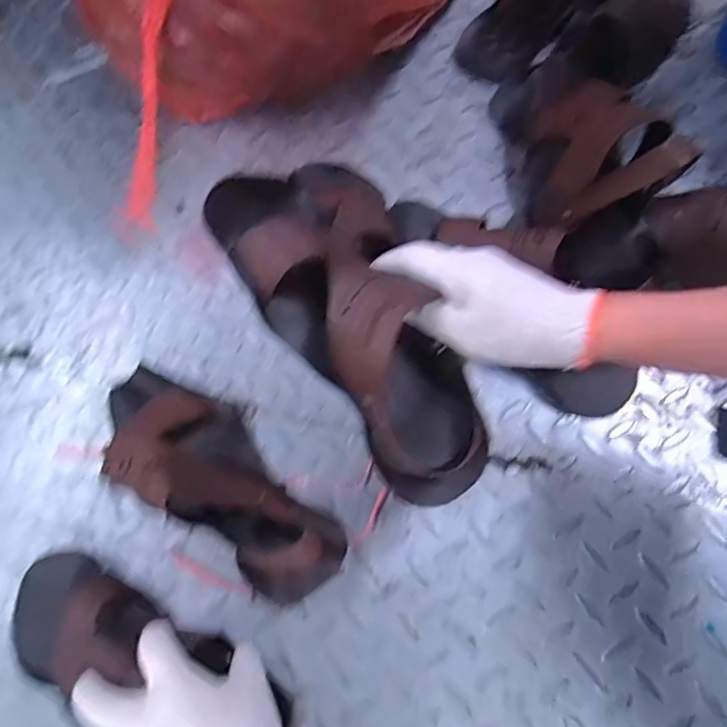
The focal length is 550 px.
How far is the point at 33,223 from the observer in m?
0.600

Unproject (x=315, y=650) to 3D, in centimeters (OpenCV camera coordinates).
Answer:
(-3.8, 22.9, 43.8)

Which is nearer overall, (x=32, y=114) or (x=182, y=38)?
(x=182, y=38)

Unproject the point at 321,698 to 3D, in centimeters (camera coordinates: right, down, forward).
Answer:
(-3.3, 26.2, 43.0)

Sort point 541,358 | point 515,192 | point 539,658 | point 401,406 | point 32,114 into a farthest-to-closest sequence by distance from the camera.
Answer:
point 32,114
point 515,192
point 539,658
point 401,406
point 541,358

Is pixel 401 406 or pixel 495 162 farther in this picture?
pixel 495 162

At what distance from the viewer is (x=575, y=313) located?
330 mm

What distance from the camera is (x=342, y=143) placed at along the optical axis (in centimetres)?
60.6

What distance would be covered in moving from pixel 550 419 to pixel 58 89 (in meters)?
0.664

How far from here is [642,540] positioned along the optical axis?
45.7 cm

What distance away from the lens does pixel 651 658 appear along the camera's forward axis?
42.8 centimetres

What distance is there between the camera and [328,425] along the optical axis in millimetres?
501

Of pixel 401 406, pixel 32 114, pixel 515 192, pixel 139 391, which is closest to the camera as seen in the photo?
pixel 401 406

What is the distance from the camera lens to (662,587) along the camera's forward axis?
442 millimetres

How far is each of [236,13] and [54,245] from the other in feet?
0.990

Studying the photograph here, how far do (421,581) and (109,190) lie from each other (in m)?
0.519

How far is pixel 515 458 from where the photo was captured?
1.590ft

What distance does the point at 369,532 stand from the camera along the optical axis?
0.465 meters

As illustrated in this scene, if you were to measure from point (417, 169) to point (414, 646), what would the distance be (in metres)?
0.460

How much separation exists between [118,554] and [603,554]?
40.6cm

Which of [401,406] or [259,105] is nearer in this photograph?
[401,406]

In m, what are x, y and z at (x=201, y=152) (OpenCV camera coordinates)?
(-0.181, -0.235, 0.613)

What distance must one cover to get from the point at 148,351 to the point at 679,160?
488 mm
